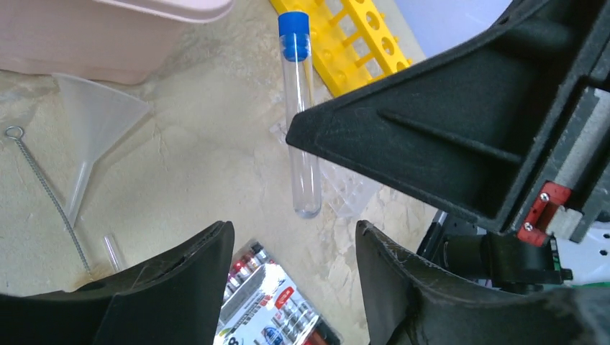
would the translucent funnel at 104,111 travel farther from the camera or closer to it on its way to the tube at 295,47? Closer
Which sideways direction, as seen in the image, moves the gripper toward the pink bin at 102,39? Left
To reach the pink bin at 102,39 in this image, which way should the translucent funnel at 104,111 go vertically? Up
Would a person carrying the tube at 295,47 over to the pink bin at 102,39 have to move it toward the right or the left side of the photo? Left
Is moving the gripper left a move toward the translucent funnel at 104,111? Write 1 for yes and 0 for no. 1
